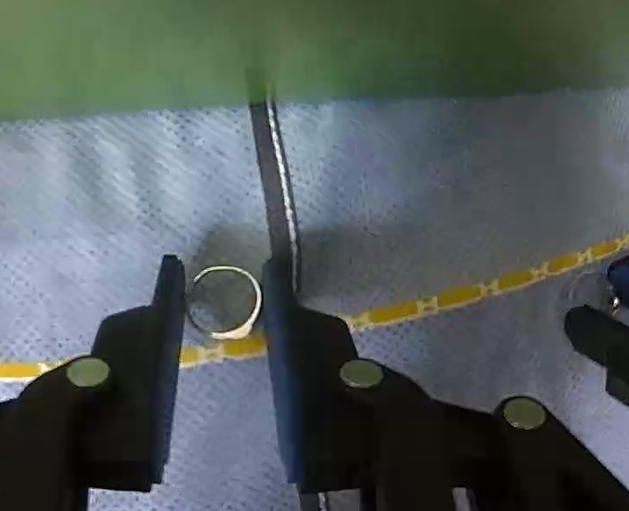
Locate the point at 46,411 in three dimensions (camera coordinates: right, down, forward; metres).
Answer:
(-0.034, 0.022, 0.063)

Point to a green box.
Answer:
(220, 41)

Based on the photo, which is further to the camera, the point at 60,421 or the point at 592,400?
the point at 592,400

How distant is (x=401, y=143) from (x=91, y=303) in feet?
0.246

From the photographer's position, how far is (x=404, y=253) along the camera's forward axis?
116mm

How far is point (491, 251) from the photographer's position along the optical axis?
4.75 inches

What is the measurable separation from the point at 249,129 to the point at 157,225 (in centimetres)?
2.8

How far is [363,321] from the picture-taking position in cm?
11.3

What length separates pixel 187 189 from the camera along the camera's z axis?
108 mm

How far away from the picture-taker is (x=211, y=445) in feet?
0.338

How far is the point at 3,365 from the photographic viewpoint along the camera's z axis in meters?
0.094

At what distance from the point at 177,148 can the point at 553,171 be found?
9.2 centimetres

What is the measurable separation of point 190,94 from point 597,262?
4.27 inches

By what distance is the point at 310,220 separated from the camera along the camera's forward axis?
11.3 cm

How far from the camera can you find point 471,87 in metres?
0.119

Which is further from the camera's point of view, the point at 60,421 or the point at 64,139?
the point at 64,139

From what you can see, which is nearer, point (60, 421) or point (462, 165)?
point (60, 421)

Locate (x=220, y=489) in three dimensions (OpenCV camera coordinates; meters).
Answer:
(-0.017, 0.049, 0.102)

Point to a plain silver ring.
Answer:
(224, 300)
